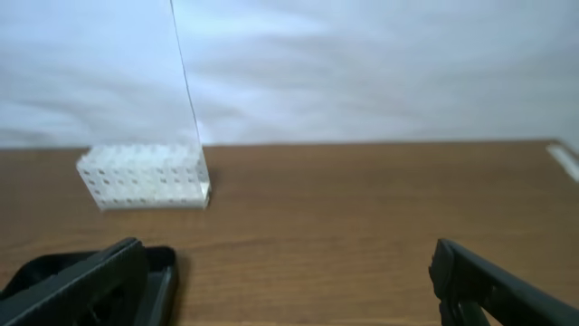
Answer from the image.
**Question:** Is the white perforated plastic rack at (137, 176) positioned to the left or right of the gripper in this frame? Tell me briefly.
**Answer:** Left, that's it.

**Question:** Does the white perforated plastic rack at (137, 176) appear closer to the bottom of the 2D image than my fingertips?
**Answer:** No.

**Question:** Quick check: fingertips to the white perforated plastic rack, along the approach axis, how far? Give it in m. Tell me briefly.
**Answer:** Something like 0.311 m.

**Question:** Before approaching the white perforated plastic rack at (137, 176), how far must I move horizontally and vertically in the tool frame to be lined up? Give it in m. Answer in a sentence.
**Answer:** The gripper should go 0.235 m left and 0.153 m down.

